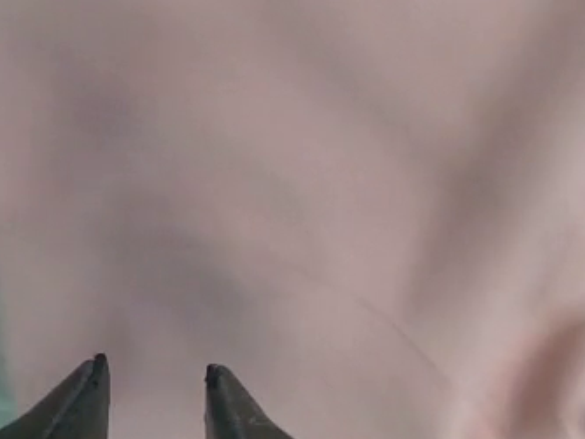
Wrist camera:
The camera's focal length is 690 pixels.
The actual distance between the point at (571, 135) and the point at (426, 392) is close to 9.4 centimetres.
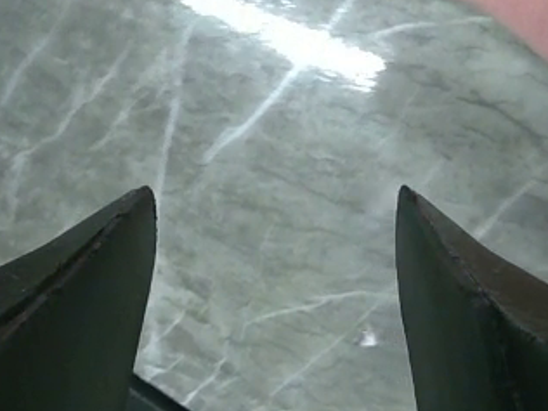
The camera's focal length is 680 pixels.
The actual distance between the point at (285, 91) and the point at (498, 234) is close to 8.0 centimetres.
